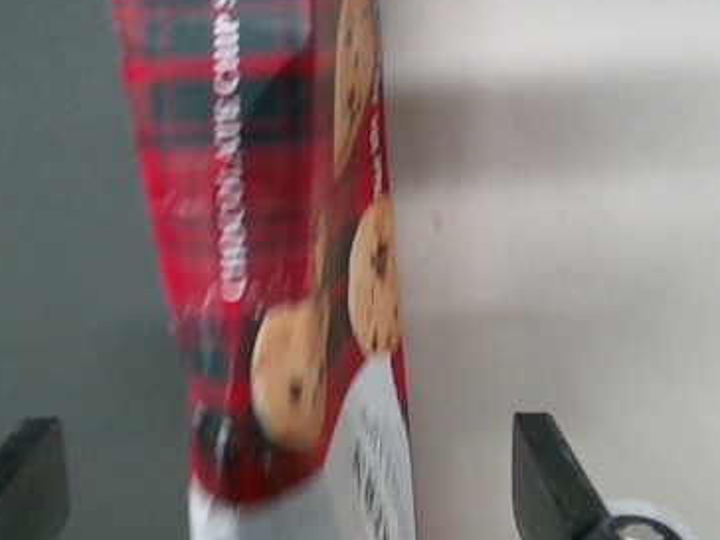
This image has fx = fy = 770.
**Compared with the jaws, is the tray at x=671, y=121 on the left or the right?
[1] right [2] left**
1

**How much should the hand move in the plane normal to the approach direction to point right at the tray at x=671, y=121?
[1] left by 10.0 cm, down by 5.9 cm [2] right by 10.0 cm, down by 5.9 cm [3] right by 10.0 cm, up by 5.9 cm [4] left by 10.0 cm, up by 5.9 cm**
3

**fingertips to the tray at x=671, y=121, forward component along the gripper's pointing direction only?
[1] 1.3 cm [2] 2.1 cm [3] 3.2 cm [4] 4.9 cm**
4

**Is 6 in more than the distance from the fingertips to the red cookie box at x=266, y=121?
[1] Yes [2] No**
1

